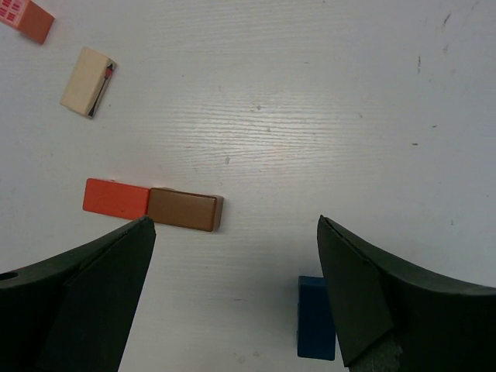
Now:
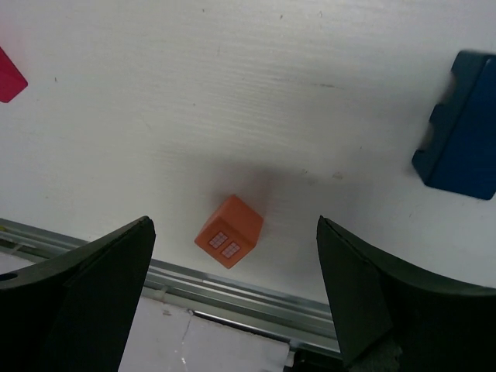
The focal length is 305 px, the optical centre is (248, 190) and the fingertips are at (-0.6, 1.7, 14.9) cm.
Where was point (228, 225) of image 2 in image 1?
out of view
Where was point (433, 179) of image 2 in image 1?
[300, 350]
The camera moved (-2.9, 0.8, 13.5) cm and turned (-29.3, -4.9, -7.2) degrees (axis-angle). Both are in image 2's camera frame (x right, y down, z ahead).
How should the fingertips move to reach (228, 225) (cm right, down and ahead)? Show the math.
Same point in image 1: out of view, so can't triangulate
Depth ≈ 18.0 cm
Right of the camera = (x - centre x) × depth / focal length = (228 - 248) × 18.0 / 305 = -1.2 cm
Down from the camera = (y - centre y) × depth / focal length = (225 - 190) × 18.0 / 305 = 2.1 cm
Offset = (right, down, depth) - fingertips = (-1.2, 2.1, 18.0) - (-0.6, 1.7, 14.9) = (-0.6, 0.4, 3.1) cm
Between the fingers? no
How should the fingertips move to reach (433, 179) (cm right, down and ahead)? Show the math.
Same point in image 1: (300, 350)
Lens distortion: small
Without the rotation = (300, 350) rotated by (29.3, 4.9, 7.2) degrees = (311, 189)
Parallax in x = 311 - 433 = -122 px
Pixels from centre = 311 - 248 = 63 px
Depth = (focal length × move right - pixels from centre × move ahead) / parallax = (305 × (-2.9) - 63 × 13.5) / (-122) = (-884.5 - 850.5) / (-122) = -1735 / (-122) = 14.2 cm
Right of the camera = (x - centre x) × depth / focal length = (433 - 248) × 14.2 / 305 = 8.6 cm
Down from the camera = (y - centre y) × depth / focal length = (179 - 190) × 14.2 / 305 = -0.5 cm
Offset = (right, down, depth) - fingertips = (8.6, -0.5, 14.2) - (-0.6, 1.7, 14.9) = (9.2, -2.2, -0.7) cm
Between the fingers? no
